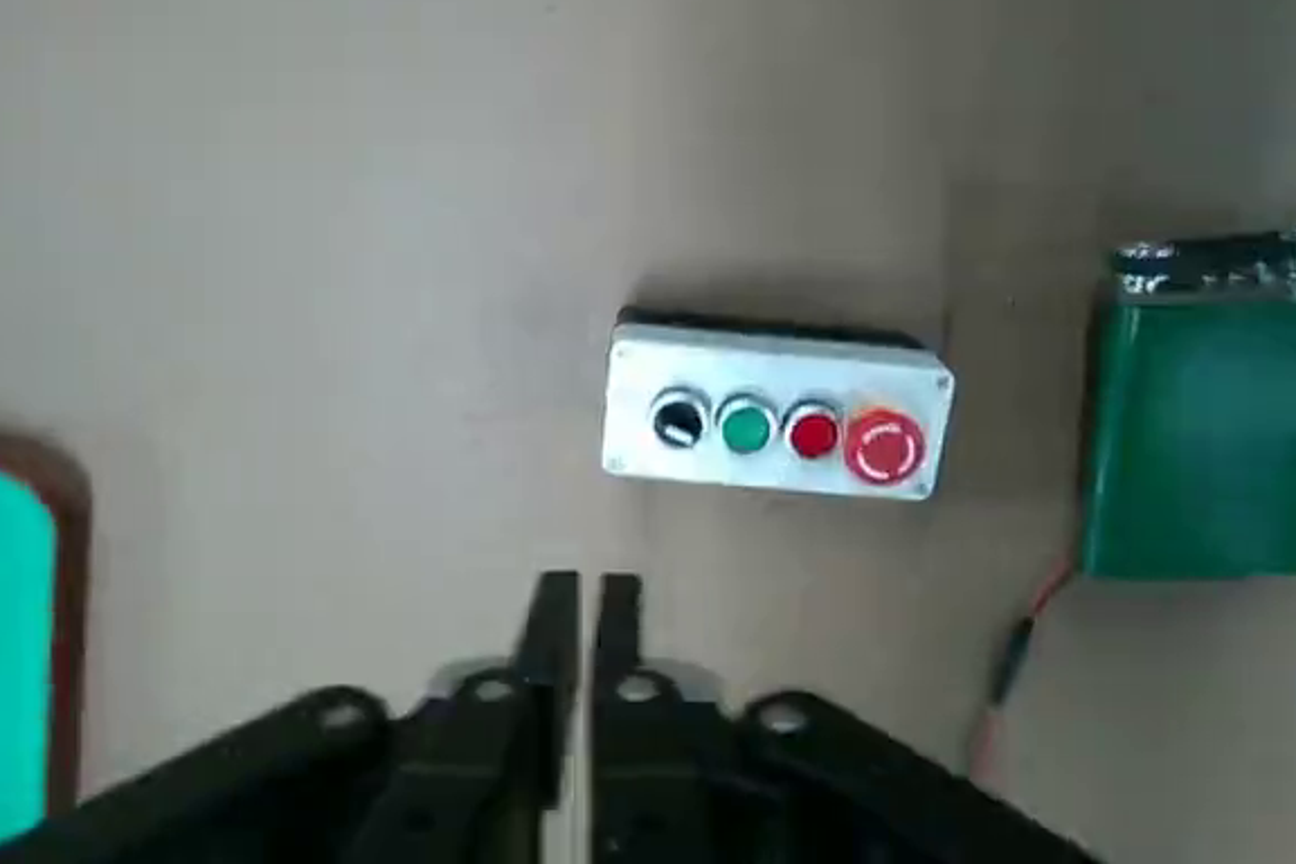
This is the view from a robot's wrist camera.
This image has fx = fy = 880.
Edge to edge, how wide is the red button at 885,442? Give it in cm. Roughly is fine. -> 4 centimetres.
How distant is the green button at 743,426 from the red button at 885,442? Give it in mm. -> 68 millimetres.
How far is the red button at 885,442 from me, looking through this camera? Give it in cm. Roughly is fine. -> 42 centimetres.
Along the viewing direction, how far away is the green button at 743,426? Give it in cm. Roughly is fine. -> 42 centimetres.
